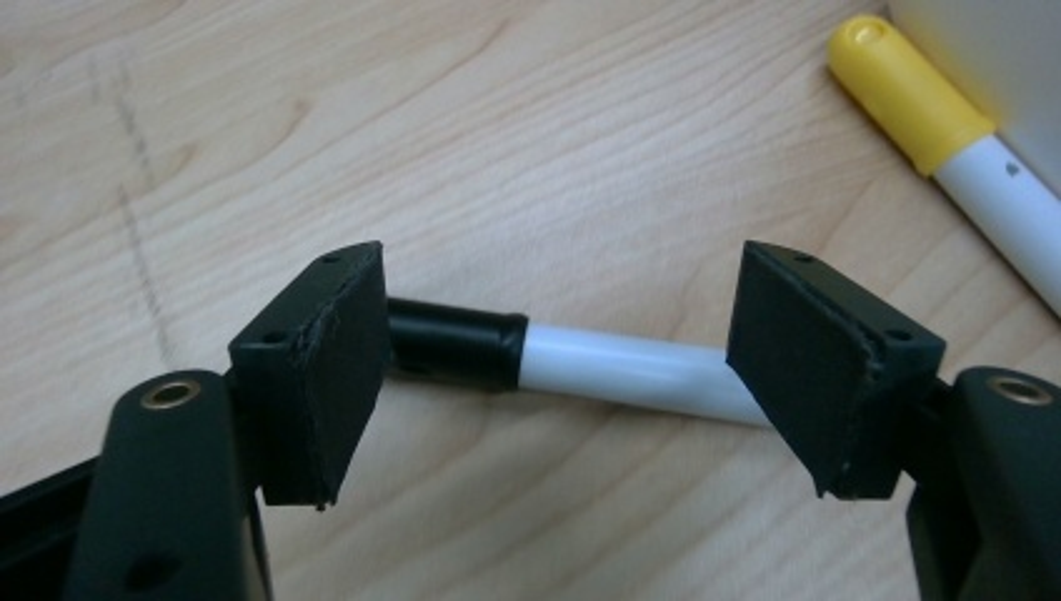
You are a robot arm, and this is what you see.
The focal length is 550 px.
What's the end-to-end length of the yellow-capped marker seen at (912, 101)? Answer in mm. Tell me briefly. The overall length of the yellow-capped marker seen at (912, 101) works out to 44 mm.
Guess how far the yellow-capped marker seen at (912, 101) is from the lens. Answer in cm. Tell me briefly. The yellow-capped marker seen at (912, 101) appears at a camera distance of 13.6 cm.
